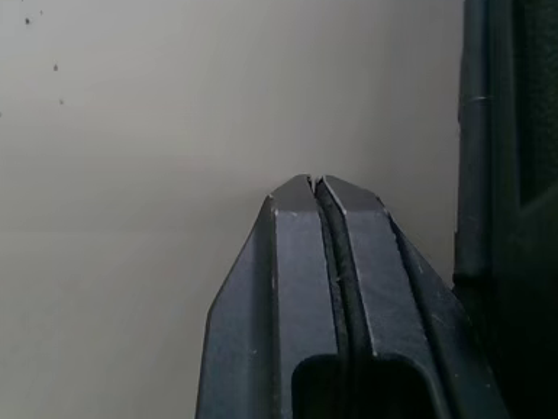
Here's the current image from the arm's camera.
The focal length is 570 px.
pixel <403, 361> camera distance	2.5 in
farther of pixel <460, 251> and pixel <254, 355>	pixel <460, 251>
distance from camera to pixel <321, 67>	4.1 in
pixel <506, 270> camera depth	2.9 in
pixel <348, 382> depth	2.6 in
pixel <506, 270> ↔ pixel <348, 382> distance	1.0 in
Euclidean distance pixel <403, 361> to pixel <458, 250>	1.3 in
